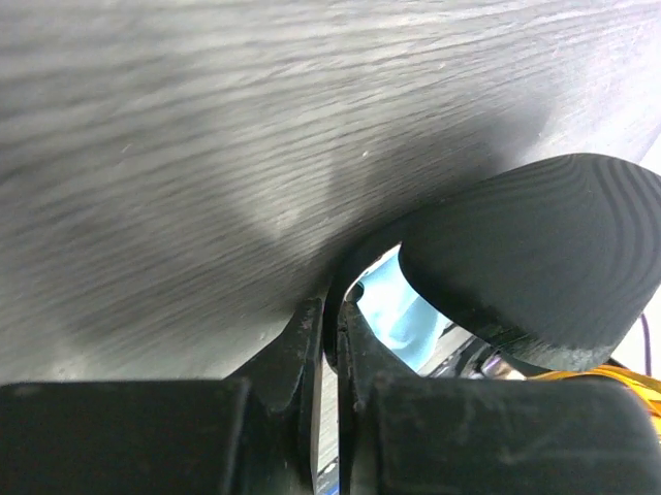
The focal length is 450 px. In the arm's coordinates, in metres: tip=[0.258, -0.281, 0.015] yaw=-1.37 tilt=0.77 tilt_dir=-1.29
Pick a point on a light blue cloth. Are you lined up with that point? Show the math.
Light blue cloth: pixel (408, 325)
Spot straight below the gripper: (318, 297)
Error right in the image: about 0.022 m
Error up in the image: about -0.015 m
Image right, in the arm's axes = (cos(yaw), sin(yaw)) = (cos(-1.37), sin(-1.37)) = (0.199, -0.980)
Image up, in the arm's axes = (-sin(yaw), cos(yaw)) = (0.980, 0.199)
Move = error right * image right + error up * image up = 0.022 * (0.199, -0.980) + (-0.015) * (0.980, 0.199) = (-0.010, -0.025) m
Target = tip + move = (0.258, -0.281) + (-0.010, -0.025) = (0.248, -0.306) m
Length of the move = sqrt((-0.010)^2 + (-0.025)^2) = 0.027 m
Lined up (within 0.02 m)? 0.027 >= 0.02, so no
